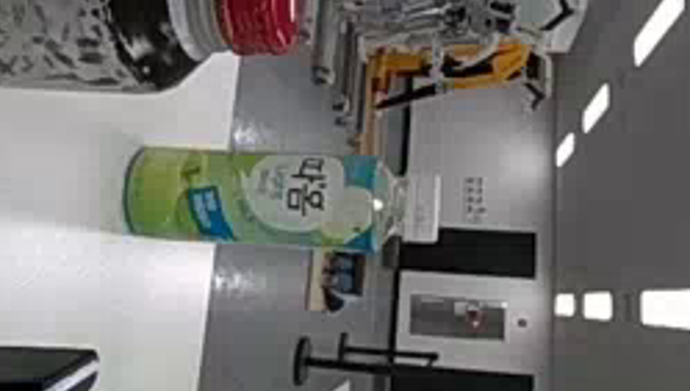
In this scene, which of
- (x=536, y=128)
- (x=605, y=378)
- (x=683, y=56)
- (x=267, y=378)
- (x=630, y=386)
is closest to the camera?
(x=267, y=378)

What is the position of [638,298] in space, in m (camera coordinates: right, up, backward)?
(2.669, -0.931, -5.358)

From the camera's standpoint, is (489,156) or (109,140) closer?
(109,140)

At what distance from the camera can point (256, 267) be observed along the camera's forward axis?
10.919ft

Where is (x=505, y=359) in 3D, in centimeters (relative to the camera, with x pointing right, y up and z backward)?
(249.8, -252.2, -933.0)

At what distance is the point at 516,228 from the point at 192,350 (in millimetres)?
9269

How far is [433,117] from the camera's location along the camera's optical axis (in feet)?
31.610

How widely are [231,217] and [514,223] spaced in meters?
9.346

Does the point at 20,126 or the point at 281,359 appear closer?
the point at 20,126

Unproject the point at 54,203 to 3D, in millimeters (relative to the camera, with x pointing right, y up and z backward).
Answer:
(-137, -3, -291)

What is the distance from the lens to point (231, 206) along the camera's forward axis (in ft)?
1.105

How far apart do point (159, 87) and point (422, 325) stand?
381.60 inches

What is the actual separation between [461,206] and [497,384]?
8.908 ft

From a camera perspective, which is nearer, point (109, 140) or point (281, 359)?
point (109, 140)

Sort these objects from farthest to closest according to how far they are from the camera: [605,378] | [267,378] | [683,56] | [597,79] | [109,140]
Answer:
1. [597,79]
2. [605,378]
3. [683,56]
4. [267,378]
5. [109,140]

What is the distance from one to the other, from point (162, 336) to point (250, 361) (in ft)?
9.882

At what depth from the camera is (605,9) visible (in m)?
6.949

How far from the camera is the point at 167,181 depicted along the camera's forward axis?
0.342 meters

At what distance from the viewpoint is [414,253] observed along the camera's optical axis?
9.666 metres

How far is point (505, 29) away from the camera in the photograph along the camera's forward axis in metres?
3.613

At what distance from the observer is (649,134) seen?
17.277 feet

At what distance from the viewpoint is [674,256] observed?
14.985ft

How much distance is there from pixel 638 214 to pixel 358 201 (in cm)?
589.0
